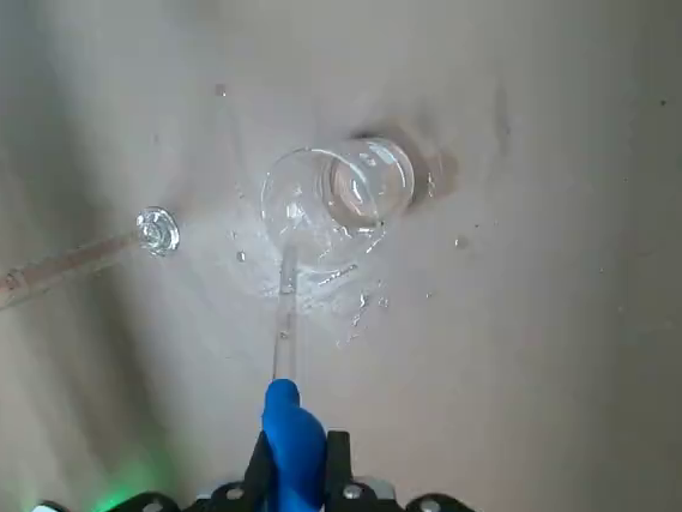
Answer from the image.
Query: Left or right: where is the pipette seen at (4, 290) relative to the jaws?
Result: left
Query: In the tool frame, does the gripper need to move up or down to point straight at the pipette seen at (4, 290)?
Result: up
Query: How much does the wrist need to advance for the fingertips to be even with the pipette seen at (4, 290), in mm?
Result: around 232 mm
